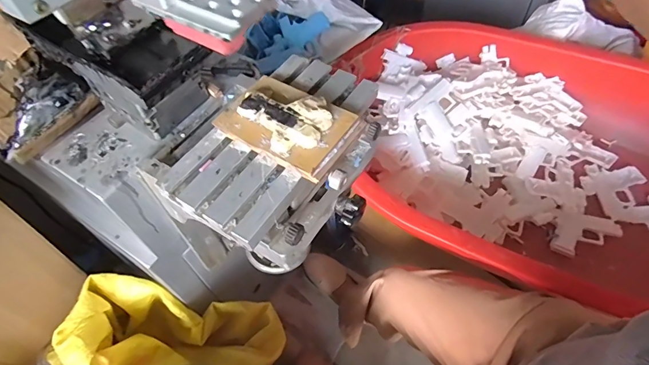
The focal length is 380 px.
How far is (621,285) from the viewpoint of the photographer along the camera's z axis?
74.7 cm

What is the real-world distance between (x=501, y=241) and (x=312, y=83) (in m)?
0.541

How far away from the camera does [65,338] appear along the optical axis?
0.572m

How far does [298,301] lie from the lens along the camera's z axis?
1.076 m

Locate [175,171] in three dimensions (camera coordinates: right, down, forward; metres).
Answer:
(-0.148, -0.011, 0.382)

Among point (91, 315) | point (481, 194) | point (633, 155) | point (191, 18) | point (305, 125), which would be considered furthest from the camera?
point (633, 155)

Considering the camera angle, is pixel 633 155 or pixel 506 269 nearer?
pixel 506 269

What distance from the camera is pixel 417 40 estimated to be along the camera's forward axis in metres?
0.943

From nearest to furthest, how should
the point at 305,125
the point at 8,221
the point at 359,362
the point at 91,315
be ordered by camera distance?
the point at 305,125 < the point at 8,221 < the point at 91,315 < the point at 359,362

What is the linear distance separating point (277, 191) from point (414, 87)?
595 mm

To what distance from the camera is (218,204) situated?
362 millimetres

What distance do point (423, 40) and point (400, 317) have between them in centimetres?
66.2

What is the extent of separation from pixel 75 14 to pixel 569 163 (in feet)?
3.134

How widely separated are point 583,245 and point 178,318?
81.1 cm

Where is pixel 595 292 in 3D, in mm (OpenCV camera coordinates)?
(399, 161, 566)

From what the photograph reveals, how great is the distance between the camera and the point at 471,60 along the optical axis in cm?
95.4

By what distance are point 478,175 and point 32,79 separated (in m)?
0.798

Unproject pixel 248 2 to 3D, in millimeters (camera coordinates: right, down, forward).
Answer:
(-60, -143, 304)

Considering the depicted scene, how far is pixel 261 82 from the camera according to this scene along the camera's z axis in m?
0.430

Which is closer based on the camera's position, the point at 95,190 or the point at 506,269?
the point at 95,190

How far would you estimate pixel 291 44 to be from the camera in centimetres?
87.4

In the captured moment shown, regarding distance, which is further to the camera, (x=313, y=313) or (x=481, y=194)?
(x=313, y=313)

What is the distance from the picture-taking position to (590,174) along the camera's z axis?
86.4 cm
